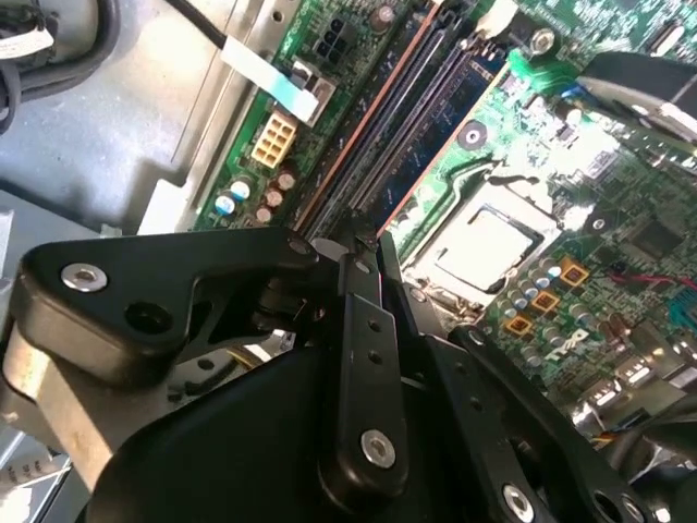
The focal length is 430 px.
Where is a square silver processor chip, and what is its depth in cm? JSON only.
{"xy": [490, 234], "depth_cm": 19.2}
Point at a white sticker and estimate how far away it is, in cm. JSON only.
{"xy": [25, 44], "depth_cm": 13.2}
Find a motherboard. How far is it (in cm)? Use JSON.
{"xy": [534, 204], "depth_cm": 18.6}
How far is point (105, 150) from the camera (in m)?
0.19
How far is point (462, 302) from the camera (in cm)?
21.4
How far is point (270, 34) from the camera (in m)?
0.16
